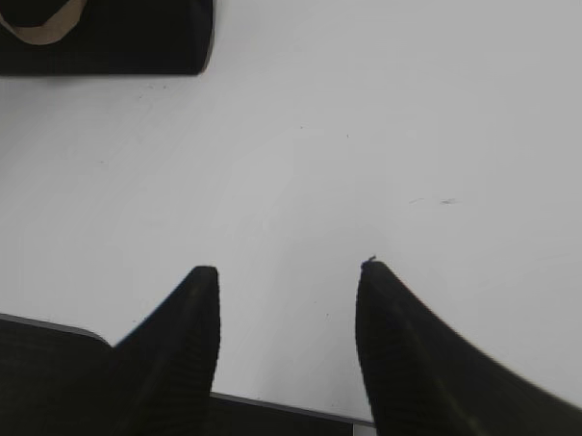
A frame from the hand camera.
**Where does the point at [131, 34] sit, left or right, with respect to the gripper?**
Left.

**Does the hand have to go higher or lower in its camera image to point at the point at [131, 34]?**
Up.

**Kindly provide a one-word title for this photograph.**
Emptiness

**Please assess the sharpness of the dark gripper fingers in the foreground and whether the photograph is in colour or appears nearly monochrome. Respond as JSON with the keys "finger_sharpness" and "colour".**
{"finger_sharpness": "blurred", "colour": "nearly monochrome"}

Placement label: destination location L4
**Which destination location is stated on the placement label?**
Location L4

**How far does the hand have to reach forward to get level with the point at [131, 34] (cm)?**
35cm.

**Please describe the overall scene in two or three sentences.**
A pale, flat surface with a few small marks fills most of the view, and two dark gripper fingers extend into it from the bottom edge. A dark object with a tan, curved part is partly visible in the upper left corner. The area below the near edge of the surface is dark.

